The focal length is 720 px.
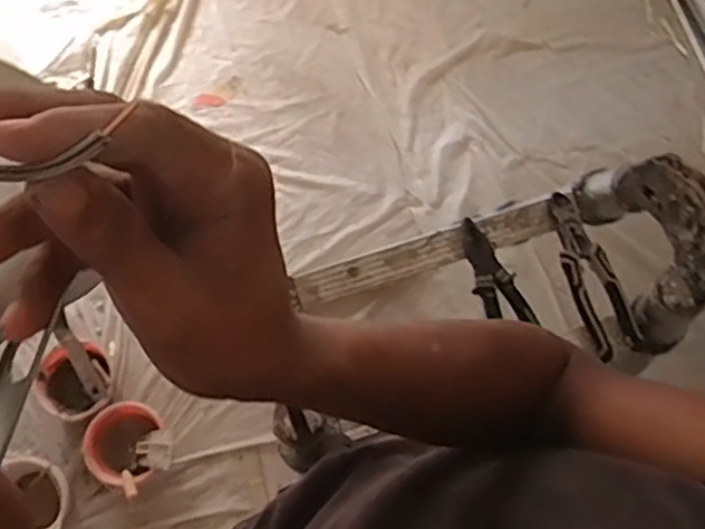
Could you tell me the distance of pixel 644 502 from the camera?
0.308m

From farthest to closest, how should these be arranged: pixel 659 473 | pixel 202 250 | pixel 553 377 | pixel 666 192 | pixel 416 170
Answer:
pixel 416 170
pixel 666 192
pixel 553 377
pixel 659 473
pixel 202 250

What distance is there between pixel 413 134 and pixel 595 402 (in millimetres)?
2255

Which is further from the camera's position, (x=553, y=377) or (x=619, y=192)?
(x=619, y=192)

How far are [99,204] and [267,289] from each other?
0.222ft

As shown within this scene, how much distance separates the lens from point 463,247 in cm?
78.2

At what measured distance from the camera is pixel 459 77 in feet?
8.680

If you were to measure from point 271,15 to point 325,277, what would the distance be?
2.217m

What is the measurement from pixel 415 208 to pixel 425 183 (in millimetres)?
149

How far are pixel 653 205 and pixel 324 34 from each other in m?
2.106

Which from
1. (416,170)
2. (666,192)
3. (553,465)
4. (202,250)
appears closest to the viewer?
(202,250)

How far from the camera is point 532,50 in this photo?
106.45 inches

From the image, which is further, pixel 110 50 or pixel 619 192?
pixel 110 50

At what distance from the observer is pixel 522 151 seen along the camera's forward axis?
103.85 inches

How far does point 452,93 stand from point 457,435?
92.53 inches

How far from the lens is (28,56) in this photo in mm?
2633

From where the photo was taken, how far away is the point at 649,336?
2.479ft

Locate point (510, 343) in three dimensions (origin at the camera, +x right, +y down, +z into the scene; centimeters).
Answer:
(9.0, 4.5, 41.4)

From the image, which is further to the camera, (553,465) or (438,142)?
(438,142)

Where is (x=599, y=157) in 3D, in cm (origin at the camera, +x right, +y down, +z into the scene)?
(92.0, -39.7, 269.7)

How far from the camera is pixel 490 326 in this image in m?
0.409

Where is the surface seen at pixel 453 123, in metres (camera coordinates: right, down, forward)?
(0.363, -0.507, 2.601)

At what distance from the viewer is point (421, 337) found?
365mm
